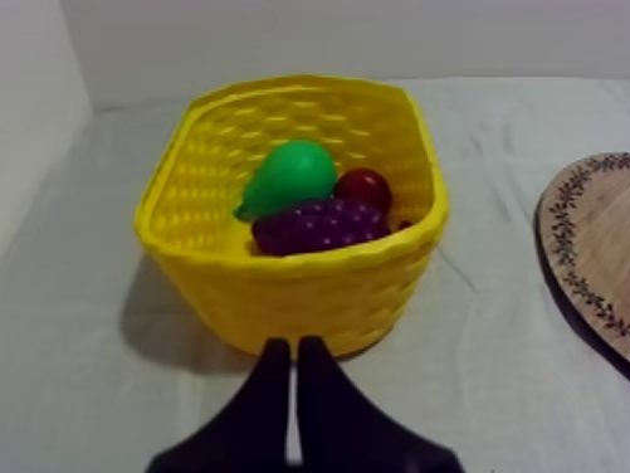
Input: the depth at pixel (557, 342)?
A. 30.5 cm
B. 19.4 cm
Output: A.
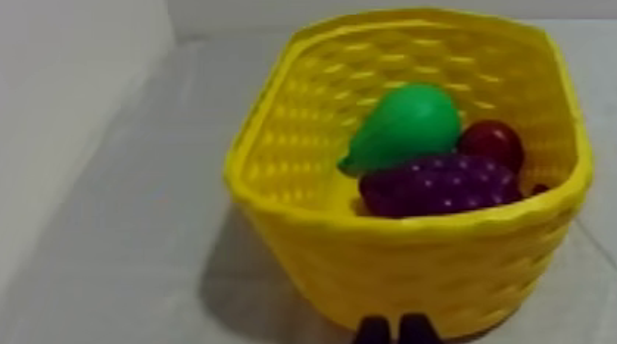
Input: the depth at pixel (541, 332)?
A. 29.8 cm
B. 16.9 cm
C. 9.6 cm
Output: A.
